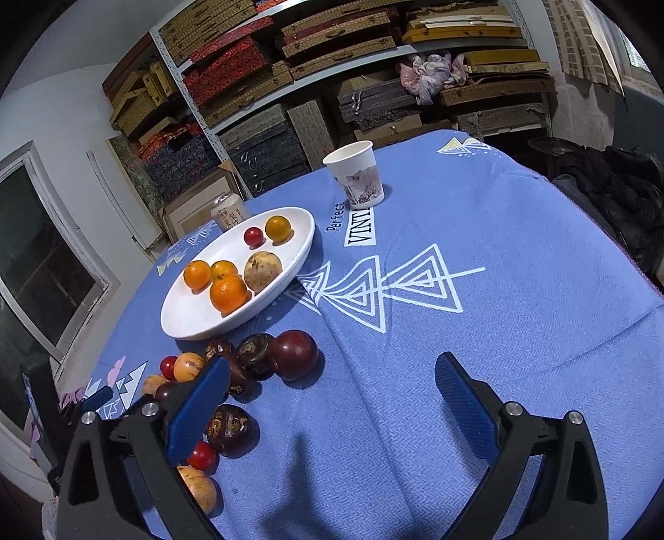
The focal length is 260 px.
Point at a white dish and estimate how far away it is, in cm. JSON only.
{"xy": [190, 315], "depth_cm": 32.2}
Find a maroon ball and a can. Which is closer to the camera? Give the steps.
Maroon ball: at (294, 351), depth ~ 17.9 cm
Can: at (229, 210), depth ~ 41.5 cm
Comparison: 17.9 < 41.5
Answer: maroon ball
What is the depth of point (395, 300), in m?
0.210
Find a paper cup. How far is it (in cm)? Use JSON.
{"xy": [351, 163], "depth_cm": 30.4}
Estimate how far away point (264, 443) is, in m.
0.162
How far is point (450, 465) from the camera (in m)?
0.103
